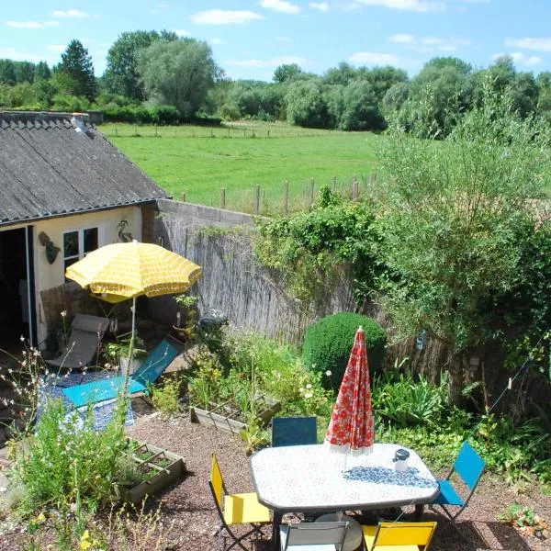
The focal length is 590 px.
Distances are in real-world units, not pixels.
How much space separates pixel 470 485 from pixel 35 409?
4627mm

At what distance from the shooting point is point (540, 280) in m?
7.03

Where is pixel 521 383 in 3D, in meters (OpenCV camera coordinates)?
(3.14, 1.38, 7.48)

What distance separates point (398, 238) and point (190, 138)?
33140 millimetres

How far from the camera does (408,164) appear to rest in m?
6.77

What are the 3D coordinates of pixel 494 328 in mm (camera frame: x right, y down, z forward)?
(2777, 669, 7422)

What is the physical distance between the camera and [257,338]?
9.48 meters

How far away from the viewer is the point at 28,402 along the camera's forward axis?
7.95 metres

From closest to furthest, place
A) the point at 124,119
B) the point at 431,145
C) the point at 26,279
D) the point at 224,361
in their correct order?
the point at 431,145 < the point at 224,361 < the point at 26,279 < the point at 124,119

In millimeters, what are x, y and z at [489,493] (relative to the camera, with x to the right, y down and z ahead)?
(2312, 2362, 6340)

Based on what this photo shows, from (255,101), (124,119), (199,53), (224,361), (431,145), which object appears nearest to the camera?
(431,145)

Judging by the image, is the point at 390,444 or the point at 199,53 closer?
the point at 390,444

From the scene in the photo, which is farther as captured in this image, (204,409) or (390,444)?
(204,409)

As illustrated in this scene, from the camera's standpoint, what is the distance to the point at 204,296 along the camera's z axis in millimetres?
10727

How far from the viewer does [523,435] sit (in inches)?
279

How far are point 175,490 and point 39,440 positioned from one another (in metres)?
1.45

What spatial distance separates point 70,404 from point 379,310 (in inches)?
175

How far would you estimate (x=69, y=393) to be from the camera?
7.80 m

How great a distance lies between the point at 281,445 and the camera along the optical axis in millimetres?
6129

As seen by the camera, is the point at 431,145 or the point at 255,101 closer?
the point at 431,145

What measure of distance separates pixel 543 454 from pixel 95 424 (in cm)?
531

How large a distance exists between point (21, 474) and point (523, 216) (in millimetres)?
5996

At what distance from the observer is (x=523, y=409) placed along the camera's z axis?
24.6ft
